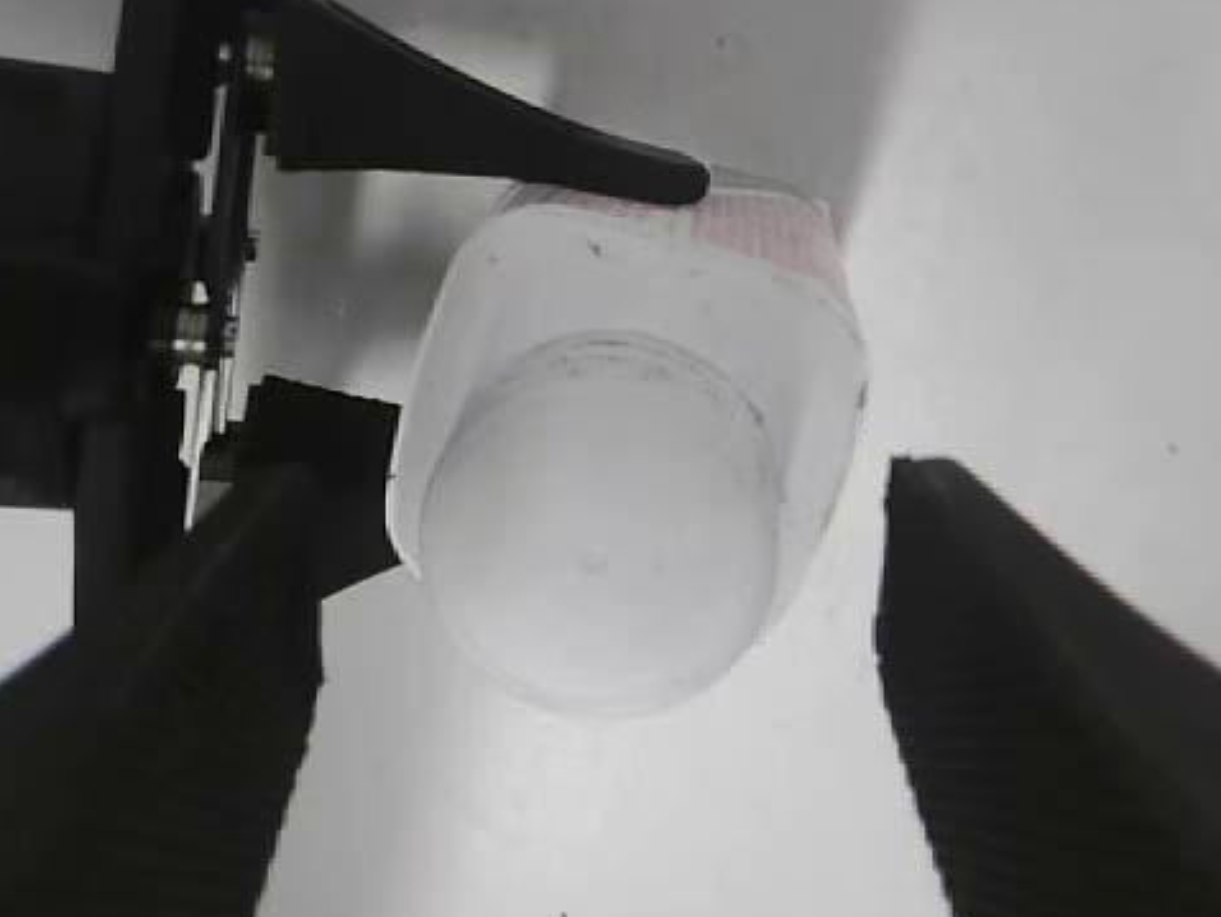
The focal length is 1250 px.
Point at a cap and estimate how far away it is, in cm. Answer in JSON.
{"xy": [596, 550], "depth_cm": 13.2}
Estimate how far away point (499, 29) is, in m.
0.245
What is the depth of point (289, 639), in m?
0.110
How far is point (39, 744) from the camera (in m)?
0.075
